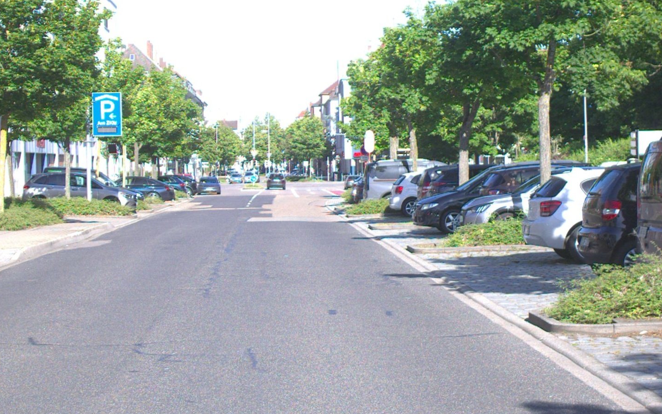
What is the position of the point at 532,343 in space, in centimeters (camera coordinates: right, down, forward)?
(174, 117, 1374)

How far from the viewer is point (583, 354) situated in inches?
508

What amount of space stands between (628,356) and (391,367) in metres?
1.92

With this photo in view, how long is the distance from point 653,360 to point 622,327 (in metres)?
1.98

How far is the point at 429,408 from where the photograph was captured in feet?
32.4

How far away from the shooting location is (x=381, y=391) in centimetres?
1064

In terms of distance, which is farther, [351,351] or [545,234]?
[545,234]

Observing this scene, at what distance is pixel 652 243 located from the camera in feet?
60.0

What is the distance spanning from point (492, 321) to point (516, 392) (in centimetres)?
500

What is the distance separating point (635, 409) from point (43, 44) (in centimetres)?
3149

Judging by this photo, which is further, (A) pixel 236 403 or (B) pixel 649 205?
(B) pixel 649 205

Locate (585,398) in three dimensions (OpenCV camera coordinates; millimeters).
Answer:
(1671, 1252, 10445)

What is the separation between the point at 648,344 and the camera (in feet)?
43.1

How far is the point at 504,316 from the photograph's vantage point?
16.3 meters

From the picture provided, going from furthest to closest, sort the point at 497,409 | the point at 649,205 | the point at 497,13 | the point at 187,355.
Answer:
1. the point at 497,13
2. the point at 649,205
3. the point at 187,355
4. the point at 497,409

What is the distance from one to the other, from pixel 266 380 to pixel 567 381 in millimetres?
2137

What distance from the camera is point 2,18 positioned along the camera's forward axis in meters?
40.1

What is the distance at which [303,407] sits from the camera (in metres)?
10.0

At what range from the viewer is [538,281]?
20.5 m

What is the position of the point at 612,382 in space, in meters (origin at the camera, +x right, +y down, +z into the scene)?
(2.00, 1.24, 11.33)

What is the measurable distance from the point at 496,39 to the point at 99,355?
1762 centimetres

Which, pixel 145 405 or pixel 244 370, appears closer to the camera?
pixel 145 405

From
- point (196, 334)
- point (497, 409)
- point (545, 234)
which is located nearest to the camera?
point (497, 409)
